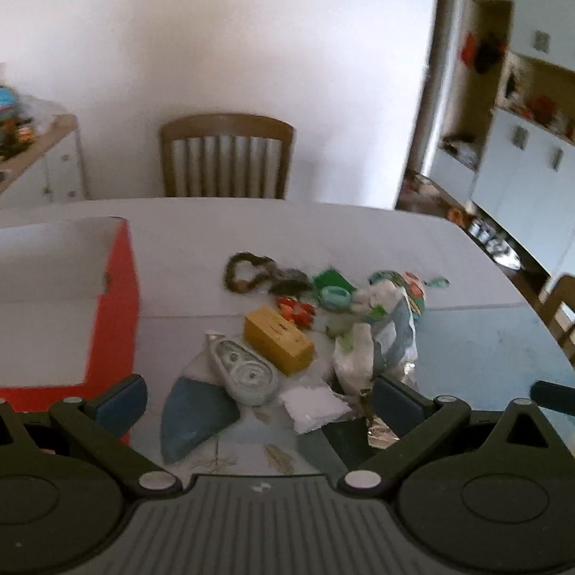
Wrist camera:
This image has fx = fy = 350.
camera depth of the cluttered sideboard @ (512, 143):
1756 mm
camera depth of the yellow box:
337 mm
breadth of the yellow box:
43 mm
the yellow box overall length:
79 mm
